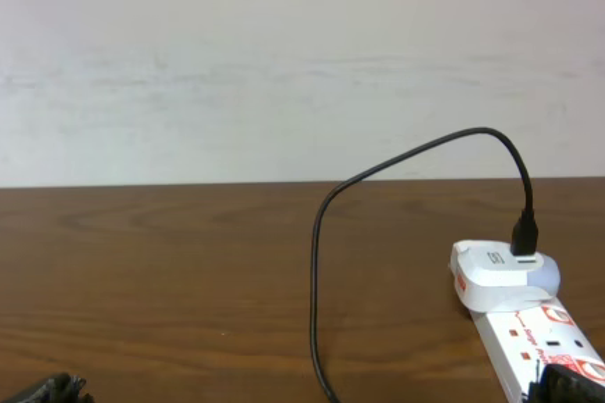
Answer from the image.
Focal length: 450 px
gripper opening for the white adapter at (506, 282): 71 mm
